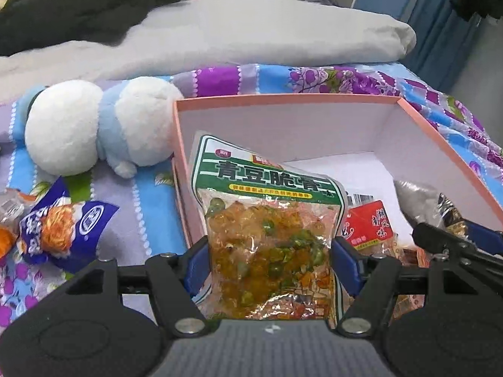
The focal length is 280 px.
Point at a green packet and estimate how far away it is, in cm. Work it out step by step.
Position in the image: (273, 219)
Edge pixels: (205, 225), (337, 231)
Apparent size = sqrt((337 - 205)^2 + (231 - 225)^2) = 132 px
Actual size: about 7.1 cm
Distance from the camera = focal length * actual size / apparent size = 280 * 7.1 / 132 = 15.1 cm
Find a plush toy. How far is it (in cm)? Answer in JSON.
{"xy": [76, 125], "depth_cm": 25.9}
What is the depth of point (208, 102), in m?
0.281
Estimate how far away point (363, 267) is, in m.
0.106
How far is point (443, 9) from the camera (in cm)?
163.1
